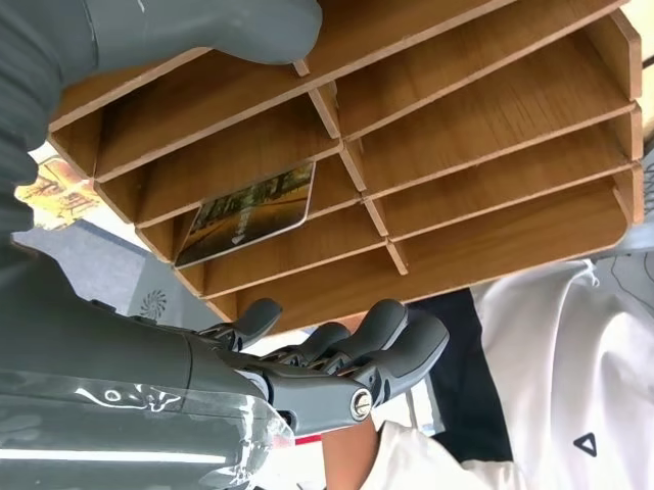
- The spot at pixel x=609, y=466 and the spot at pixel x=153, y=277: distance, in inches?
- I get 41.7 inches.
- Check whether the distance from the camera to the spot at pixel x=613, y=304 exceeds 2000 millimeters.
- No.
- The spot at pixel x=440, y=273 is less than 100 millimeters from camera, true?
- No.
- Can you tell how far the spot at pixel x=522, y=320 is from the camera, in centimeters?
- Approximately 65.3 centimeters.
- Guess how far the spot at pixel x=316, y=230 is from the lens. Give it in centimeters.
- Roughly 20.6 centimeters from the viewpoint.
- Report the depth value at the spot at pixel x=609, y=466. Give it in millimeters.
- Roughly 554 millimeters from the viewpoint.
